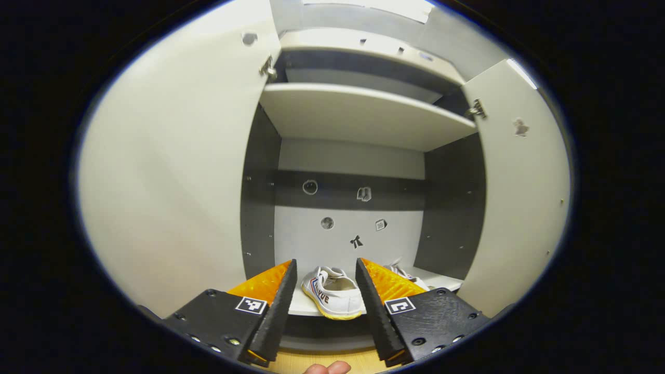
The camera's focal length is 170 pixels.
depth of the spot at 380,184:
48.1 centimeters
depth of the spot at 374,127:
37.4 centimeters
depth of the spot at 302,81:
39.3 centimeters
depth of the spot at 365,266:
12.7 centimeters
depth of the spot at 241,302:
6.1 centimeters
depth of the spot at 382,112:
30.4 centimeters
